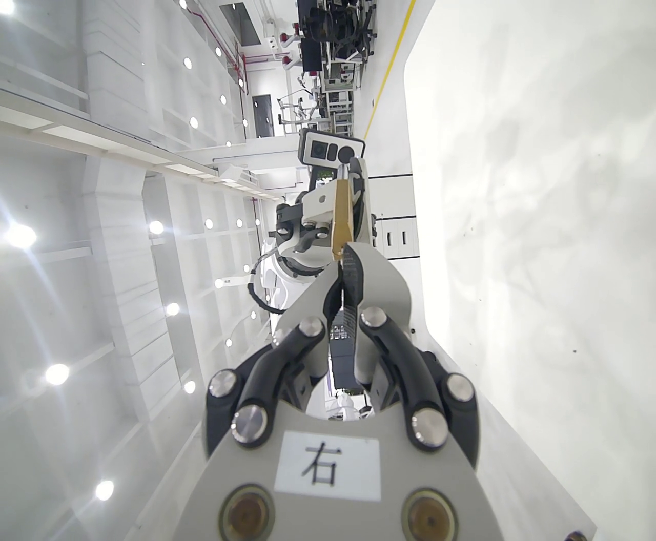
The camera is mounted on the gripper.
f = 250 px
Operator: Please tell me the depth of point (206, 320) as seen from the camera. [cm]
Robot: 479.4 centimeters
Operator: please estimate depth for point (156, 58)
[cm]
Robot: 381.2 centimeters
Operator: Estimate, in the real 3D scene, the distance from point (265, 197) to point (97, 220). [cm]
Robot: 435.4 centimeters
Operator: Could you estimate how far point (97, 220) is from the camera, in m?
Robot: 2.978 meters
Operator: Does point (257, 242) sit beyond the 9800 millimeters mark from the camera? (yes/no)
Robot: no
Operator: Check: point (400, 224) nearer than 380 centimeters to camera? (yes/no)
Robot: yes
